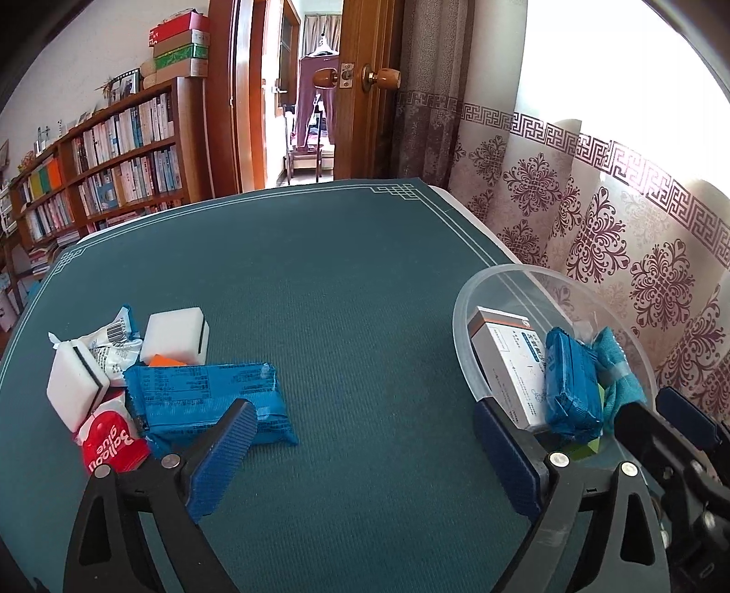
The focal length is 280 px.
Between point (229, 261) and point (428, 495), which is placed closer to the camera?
point (428, 495)

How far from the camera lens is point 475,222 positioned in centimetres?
41.1

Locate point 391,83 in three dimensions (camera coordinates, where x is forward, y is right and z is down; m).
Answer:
(0.464, 0.053, -0.447)

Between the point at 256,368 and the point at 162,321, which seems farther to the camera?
the point at 162,321

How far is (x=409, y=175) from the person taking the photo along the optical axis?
826mm

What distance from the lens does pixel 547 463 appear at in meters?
0.060

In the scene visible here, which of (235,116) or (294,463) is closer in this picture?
(294,463)

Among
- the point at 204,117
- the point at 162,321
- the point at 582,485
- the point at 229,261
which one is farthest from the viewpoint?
the point at 204,117

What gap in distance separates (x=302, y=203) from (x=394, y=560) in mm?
431

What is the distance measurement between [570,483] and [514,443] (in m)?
0.026

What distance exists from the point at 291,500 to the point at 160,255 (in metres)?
0.337

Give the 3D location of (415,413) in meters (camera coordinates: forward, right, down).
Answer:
(0.176, 0.034, 0.078)

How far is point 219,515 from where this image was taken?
112 mm

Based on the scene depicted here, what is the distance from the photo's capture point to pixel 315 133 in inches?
97.31

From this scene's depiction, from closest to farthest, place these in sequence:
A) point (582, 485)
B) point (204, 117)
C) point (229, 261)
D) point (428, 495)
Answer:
point (582, 485)
point (428, 495)
point (229, 261)
point (204, 117)

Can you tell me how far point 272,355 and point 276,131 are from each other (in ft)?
9.496

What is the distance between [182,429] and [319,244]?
9.83 inches

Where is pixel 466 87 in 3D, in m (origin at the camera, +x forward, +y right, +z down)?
(0.547, 0.255, -0.548)

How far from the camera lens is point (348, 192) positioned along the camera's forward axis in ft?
1.473

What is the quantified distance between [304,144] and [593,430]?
275.9 centimetres

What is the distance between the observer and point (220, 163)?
1106mm

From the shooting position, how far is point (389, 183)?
0.499 meters

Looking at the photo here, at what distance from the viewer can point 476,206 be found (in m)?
0.717
